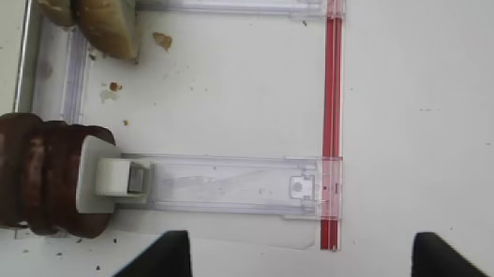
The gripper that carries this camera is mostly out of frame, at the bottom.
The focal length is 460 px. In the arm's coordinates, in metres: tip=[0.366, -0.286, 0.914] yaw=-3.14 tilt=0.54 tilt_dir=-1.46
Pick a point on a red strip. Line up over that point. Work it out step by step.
Red strip: pixel (330, 229)
Spot straight below the gripper: (316, 237)
Error right in the picture ≈ 0.009 m
Error up in the picture ≈ 0.004 m
Picture right, in the arm's axes = (cos(yaw), sin(yaw)) = (cos(-3.14), sin(-3.14)) = (-1.000, -0.002)
Picture up, in the arm's axes = (-sin(yaw), cos(yaw)) = (0.002, -1.000)
Move = error right × picture right + error up × picture up = 0.009 × (-1.000, -0.002) + 0.004 × (0.002, -1.000) = (-0.009, -0.004) m
New position = tip + move = (0.366, -0.286) + (-0.009, -0.004) = (0.357, -0.290) m
Length of the move = √((-0.009)² + (-0.004)²) = 0.010 m
Lined up to begin with (within 0.02 m)? 0.010 < 0.02, so yes
